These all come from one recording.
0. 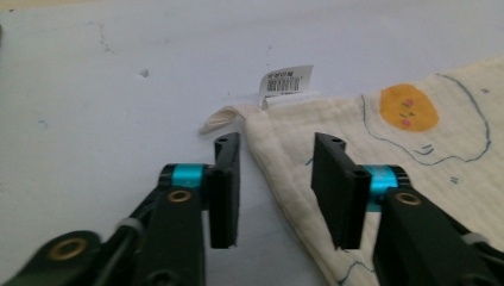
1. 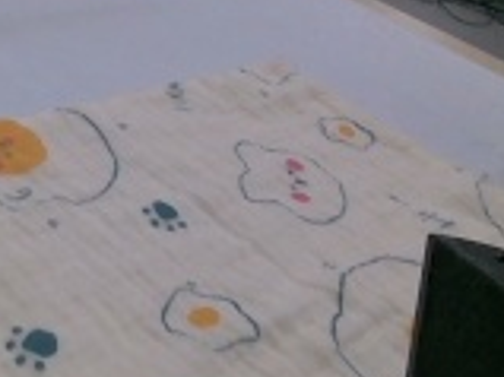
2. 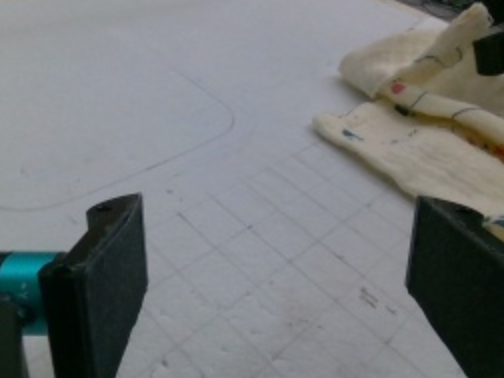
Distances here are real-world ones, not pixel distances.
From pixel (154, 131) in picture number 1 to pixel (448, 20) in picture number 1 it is 118 in.
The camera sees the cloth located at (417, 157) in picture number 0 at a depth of 5 in.
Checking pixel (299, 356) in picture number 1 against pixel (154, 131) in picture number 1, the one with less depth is pixel (299, 356) in picture number 1.
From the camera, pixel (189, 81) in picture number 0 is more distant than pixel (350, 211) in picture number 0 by 3 in.
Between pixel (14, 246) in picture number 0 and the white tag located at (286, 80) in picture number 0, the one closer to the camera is pixel (14, 246) in picture number 0.
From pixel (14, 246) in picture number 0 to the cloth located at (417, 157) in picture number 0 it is 8 in.
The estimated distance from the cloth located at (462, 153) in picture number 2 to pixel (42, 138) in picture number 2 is 9 in.
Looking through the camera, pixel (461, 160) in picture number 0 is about 5 in away.
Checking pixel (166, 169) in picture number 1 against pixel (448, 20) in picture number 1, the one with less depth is pixel (166, 169) in picture number 1.
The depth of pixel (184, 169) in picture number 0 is 3 in.
